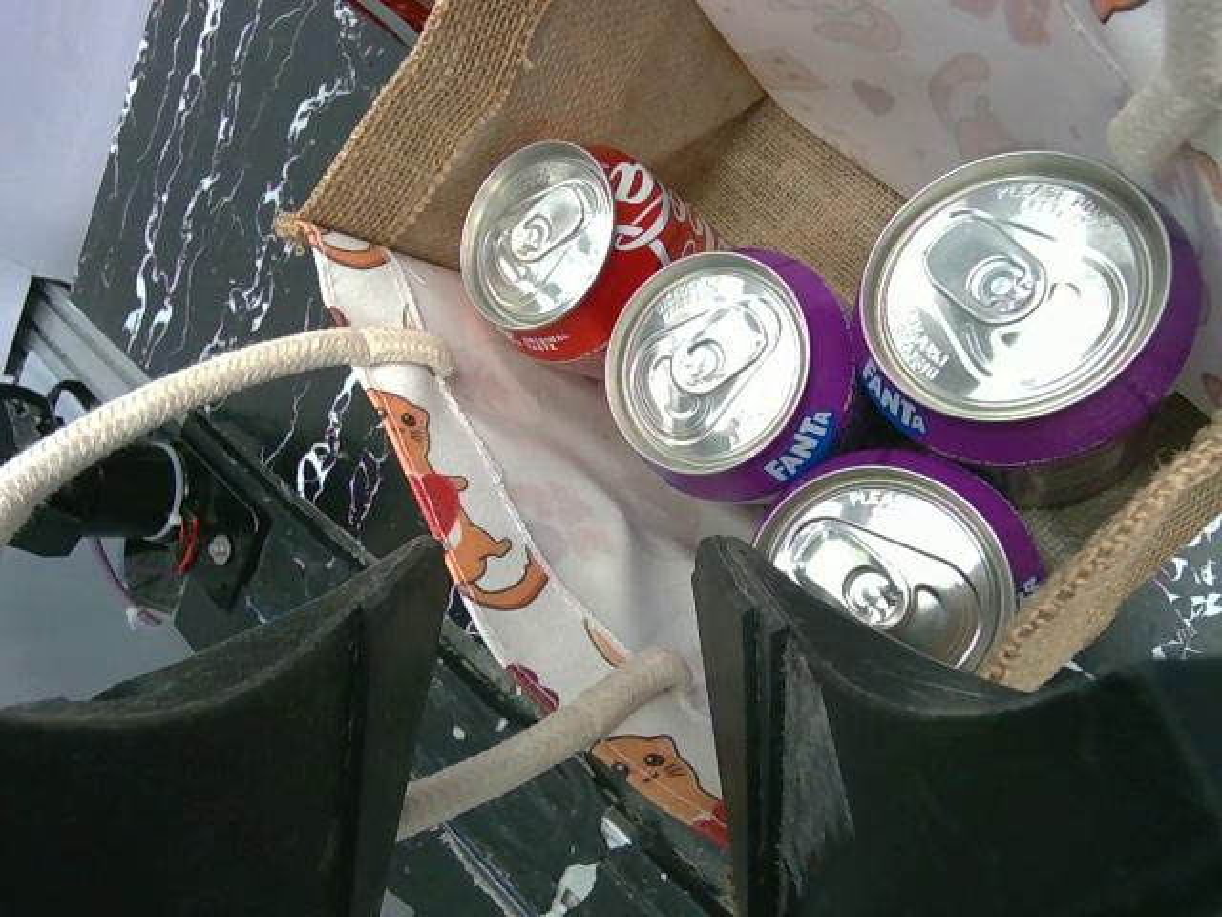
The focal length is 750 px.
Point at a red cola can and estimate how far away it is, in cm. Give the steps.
Pixel: (569, 224)
Opposite edges: (497, 325), (647, 170)
Apparent size = √((647 - 497)² + (325 - 170)²) = 216 px
True size ≈ 6.1 cm
Distance = focal length × true size / apparent size = 750 × 6.1 / 216 = 21.2 cm
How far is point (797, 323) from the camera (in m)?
0.171
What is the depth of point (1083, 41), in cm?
14.5
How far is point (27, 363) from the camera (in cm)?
66.4
